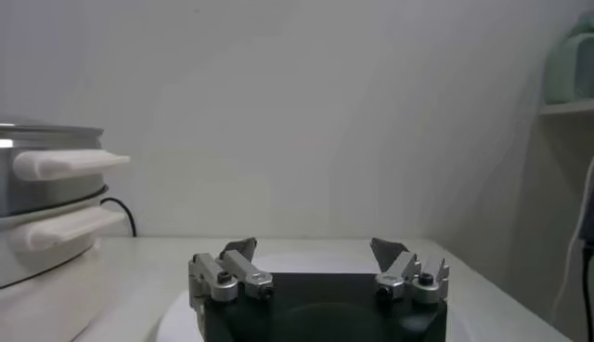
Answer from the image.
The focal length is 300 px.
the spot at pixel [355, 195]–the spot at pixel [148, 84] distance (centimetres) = 48.1
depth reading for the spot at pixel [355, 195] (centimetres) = 64.3
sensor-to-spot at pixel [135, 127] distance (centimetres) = 62.2
